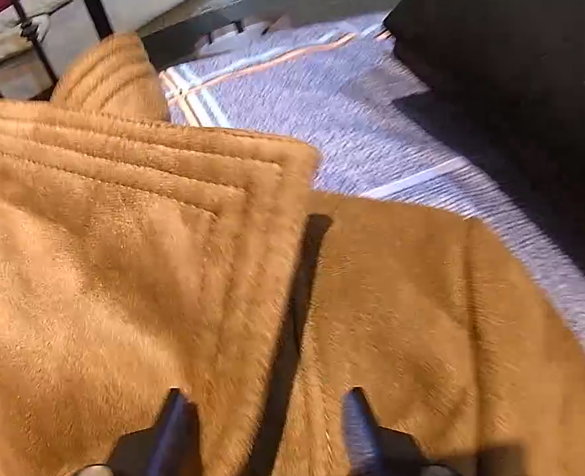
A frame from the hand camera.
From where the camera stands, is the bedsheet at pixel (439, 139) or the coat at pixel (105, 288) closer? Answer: the coat
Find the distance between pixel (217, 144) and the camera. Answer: ~5.7 inches
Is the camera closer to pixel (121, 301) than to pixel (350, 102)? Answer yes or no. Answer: yes
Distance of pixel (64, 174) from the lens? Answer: ~5.8 inches
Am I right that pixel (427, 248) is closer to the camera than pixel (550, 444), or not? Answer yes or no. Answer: no
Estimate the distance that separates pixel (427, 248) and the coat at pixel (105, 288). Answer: ~4.9 inches
